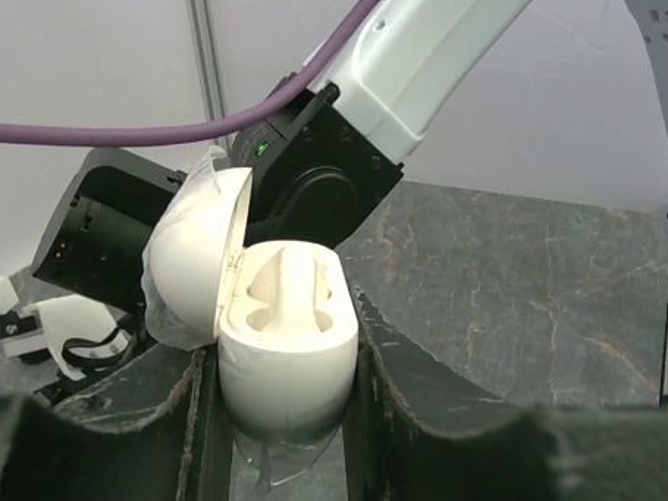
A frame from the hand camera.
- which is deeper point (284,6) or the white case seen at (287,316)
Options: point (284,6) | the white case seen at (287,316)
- point (284,6)
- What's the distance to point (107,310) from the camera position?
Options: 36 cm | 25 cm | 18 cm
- 36 cm
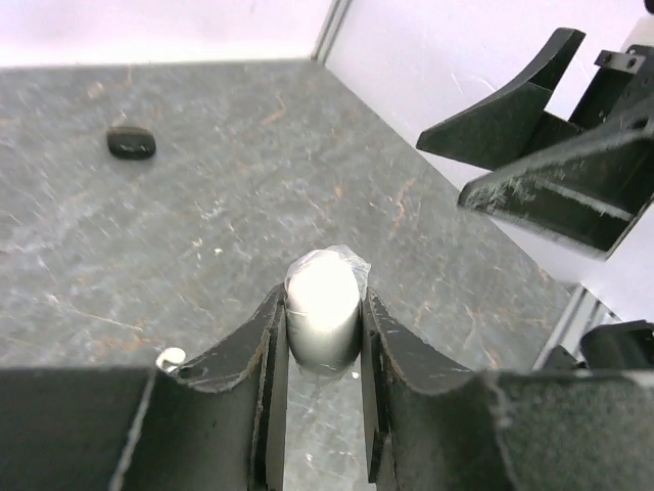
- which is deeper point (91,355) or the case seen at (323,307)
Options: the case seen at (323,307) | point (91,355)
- point (91,355)
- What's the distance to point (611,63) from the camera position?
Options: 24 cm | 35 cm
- 24 cm
